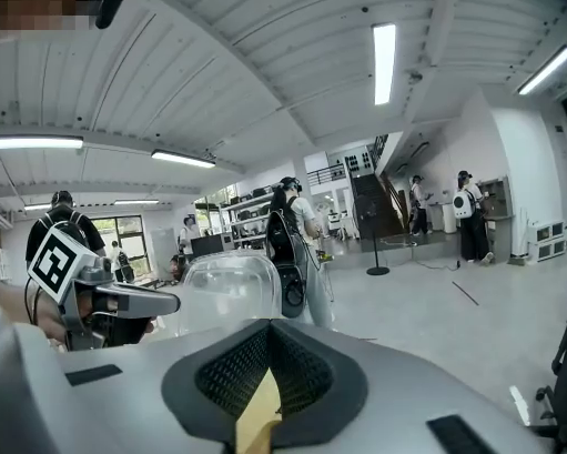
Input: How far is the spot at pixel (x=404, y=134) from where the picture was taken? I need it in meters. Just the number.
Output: 3.02
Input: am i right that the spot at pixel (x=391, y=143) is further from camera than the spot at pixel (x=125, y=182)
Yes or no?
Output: yes
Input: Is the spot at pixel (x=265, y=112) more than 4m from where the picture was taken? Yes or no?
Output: no
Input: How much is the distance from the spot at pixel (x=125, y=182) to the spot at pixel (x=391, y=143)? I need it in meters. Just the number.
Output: 6.75
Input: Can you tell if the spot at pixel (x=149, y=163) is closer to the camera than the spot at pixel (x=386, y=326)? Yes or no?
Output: no
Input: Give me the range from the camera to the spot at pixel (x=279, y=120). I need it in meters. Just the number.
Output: 2.59
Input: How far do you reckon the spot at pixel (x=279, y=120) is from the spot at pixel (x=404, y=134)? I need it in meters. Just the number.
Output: 2.72
